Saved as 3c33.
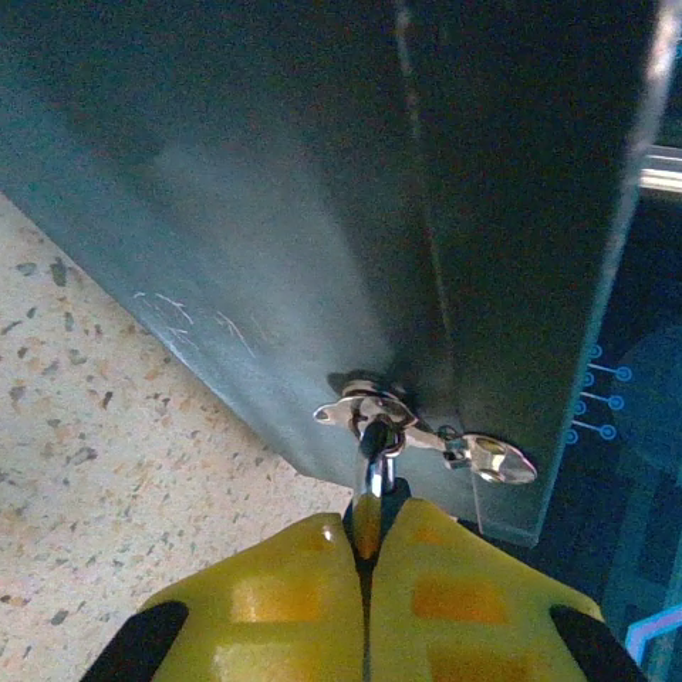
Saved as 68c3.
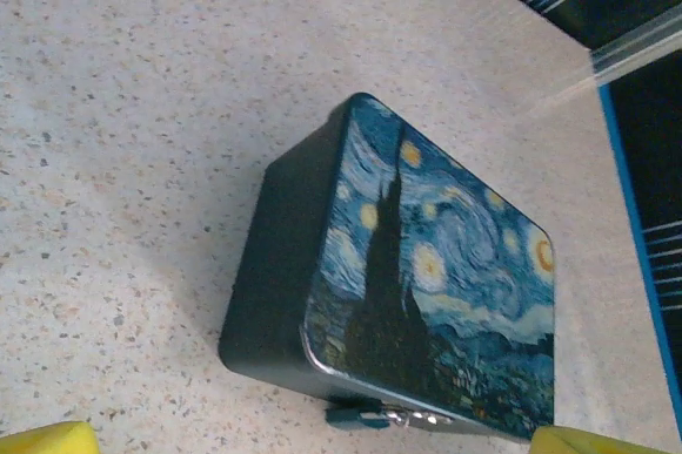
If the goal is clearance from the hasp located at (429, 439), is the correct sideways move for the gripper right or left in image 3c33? left
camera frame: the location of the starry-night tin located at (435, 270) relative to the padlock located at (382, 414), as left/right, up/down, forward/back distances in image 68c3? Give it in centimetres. 2.2cm right, 7.0cm up and 1.1cm back
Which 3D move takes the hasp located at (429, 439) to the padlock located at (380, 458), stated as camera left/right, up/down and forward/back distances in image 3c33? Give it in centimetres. 0.9cm left, 0.1cm down and 0.9cm back
